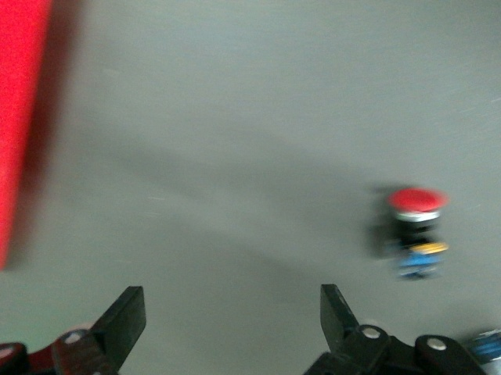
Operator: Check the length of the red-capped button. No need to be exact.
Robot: Approximately 5 cm.
